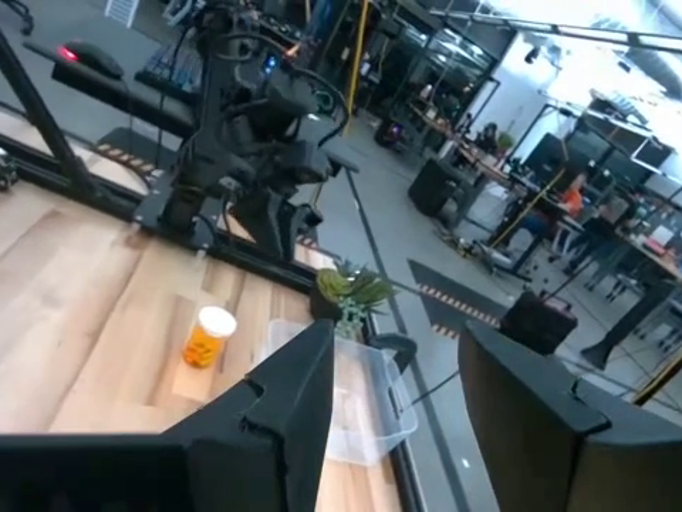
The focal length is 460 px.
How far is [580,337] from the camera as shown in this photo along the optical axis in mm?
4534

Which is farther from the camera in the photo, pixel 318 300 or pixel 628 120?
pixel 628 120

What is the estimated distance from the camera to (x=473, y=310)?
3.760m

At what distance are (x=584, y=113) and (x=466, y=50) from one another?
1.645 metres

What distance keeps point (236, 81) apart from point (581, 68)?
19.706 feet

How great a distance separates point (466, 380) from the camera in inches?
3.90

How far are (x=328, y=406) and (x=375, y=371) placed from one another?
58.3 cm

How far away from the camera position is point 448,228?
5312 millimetres

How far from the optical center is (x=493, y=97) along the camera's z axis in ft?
18.696

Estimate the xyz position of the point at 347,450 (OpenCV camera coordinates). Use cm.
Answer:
(0.8, 23.5, 55.5)

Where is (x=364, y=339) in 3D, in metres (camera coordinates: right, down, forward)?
(0.042, 0.146, 0.807)

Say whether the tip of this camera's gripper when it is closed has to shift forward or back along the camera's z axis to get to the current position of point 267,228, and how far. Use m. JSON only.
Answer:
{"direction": "forward", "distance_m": 0.429}

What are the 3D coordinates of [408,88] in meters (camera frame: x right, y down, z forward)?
(0.900, -2.207, 6.063)

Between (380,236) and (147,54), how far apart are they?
9.609 feet

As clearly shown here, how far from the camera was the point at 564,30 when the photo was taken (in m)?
5.150

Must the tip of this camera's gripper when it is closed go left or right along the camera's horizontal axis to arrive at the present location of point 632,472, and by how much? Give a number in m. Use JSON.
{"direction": "right", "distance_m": 0.017}

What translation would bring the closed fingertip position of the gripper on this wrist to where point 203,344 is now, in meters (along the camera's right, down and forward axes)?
(-0.175, 0.085, 0.438)

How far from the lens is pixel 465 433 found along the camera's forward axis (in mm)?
2315

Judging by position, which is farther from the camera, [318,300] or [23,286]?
[318,300]

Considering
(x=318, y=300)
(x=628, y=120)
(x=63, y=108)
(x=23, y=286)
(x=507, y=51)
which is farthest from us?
(x=507, y=51)

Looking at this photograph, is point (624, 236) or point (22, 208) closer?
point (22, 208)

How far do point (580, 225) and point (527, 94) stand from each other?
1812mm

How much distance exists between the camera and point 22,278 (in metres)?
0.539

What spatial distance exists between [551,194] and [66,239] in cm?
488.8

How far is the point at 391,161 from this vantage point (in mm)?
6398

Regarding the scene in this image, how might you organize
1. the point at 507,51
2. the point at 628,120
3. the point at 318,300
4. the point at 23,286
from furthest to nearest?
1. the point at 507,51
2. the point at 628,120
3. the point at 318,300
4. the point at 23,286

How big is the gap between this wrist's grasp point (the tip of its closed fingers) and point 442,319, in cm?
331.0
